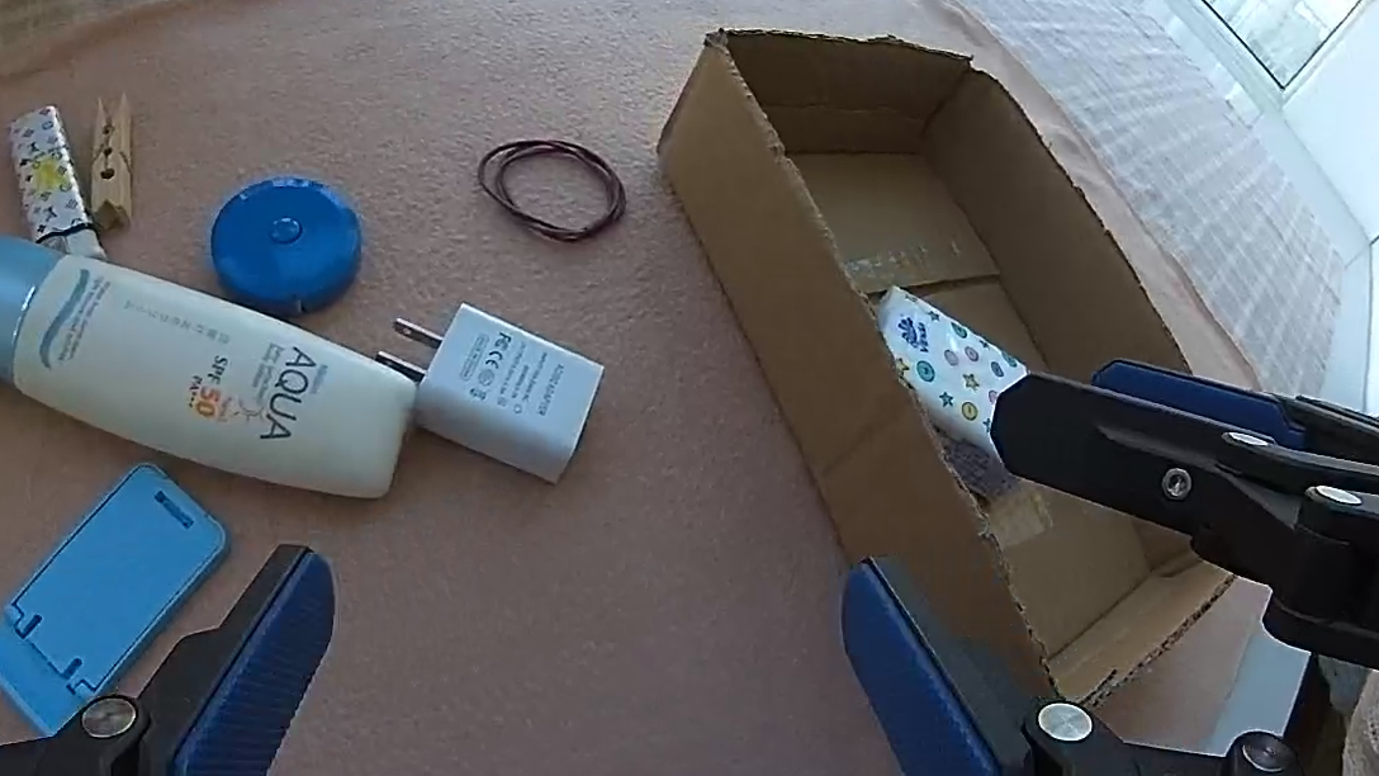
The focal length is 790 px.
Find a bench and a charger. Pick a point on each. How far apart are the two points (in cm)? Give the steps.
Bench: pixel (584, 747), depth: about 19.1 cm
Charger: pixel (505, 391), depth: about 21.6 cm
Offset across the image: about 9.7 cm
Depth offset = 21.6 - 19.1 = 2.5 cm
Distance = sqrt(offset across the image^2 + depth offset^2) = sqrt(9.7^2 + 2.5^2) = 10.0 cm
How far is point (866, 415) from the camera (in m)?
0.222
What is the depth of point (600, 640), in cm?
20.8
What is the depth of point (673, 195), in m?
0.308
